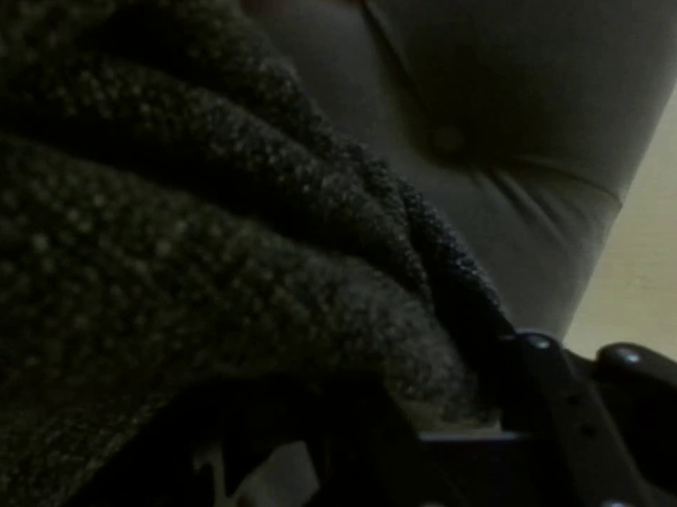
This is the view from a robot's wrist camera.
Prompt: Give me the depth of the point at (x=63, y=213). Use inches. Round it. Answer in JSON.
Response: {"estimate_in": 3}

Prompt: The point at (x=441, y=212) closer than the point at (x=633, y=208)? Answer in JSON.
Response: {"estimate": true}

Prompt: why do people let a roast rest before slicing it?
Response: resting helps the meat hold on to its juices when it's cut.

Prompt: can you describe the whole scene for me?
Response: a rumpled, dark textured fabric fills the left side and drapes across grey upholstery with a tufted button. a pale surface shows along the right edge, and black gripper parts sit at the bottom. the lighting is dim and the fabric up close looks blurry.

Prompt: camera to the blanket at (x=139, y=282) longer than camera to the point at (x=366, y=21)? Answer in JSON.
Response: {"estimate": false}

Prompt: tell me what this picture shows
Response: it's a dim close-up of a dark, textured fabric bunched up over grey button-tufted upholstery, with black gripper parts along the bottom.

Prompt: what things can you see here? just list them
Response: a dark nubby cloth, a grey cushioned surface with a button, a pale surface and some black gripper parts.

Prompt: Judging by depth only, is the point at (x=219, y=470) nearer to the viewer than the point at (x=571, y=204)? Answer in JSON.
Response: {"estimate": true}

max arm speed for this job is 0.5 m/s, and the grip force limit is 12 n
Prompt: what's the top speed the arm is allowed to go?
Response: the arm can go up to 0.5 m/s.

